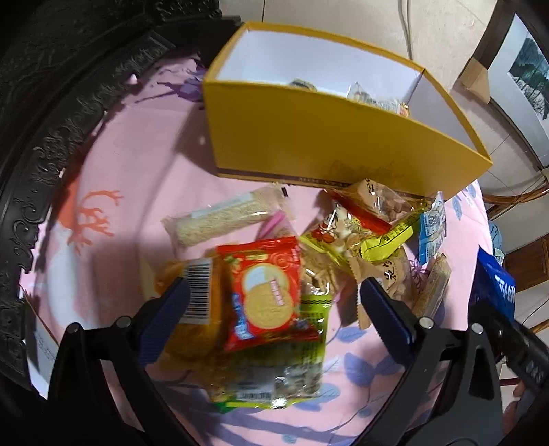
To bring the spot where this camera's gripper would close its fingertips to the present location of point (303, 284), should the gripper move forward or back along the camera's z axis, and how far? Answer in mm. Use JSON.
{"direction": "forward", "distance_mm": 32}

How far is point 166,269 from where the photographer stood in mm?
151

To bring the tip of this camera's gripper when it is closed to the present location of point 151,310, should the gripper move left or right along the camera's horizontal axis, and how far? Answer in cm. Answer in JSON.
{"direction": "left", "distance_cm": 5.2}

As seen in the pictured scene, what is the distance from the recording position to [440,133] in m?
0.132

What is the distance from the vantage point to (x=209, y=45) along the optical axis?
29.0 centimetres

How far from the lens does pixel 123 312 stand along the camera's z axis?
6.04 inches

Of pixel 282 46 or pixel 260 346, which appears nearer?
pixel 260 346

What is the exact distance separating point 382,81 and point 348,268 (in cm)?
33.8

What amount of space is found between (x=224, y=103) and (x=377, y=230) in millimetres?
181

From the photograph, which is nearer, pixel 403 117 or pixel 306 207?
pixel 403 117

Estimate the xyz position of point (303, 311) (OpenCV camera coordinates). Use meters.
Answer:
(0.022, 0.071, 0.149)

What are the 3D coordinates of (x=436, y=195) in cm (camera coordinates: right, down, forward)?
(20.7, -2.9, 21.0)

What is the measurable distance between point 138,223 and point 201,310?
0.432ft

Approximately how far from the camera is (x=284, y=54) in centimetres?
26.8

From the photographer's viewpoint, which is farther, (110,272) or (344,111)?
(110,272)

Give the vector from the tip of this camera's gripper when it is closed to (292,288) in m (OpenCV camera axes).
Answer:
(0.013, 0.012, 0.007)

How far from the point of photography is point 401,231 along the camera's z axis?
0.654ft

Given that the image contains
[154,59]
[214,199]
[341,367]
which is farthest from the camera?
[154,59]

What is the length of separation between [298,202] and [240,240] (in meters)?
0.073

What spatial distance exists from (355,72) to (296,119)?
0.255 m

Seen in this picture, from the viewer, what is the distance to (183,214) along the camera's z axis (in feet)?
0.610

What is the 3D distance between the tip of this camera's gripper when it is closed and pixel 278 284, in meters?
0.012

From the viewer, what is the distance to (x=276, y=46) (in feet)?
0.838

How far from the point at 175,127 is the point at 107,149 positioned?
0.110 meters

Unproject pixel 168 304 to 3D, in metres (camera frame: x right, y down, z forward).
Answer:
(-0.048, 0.039, 0.082)

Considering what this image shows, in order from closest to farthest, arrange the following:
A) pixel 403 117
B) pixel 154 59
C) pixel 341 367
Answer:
pixel 403 117 → pixel 341 367 → pixel 154 59

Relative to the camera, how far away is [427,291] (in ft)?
0.592
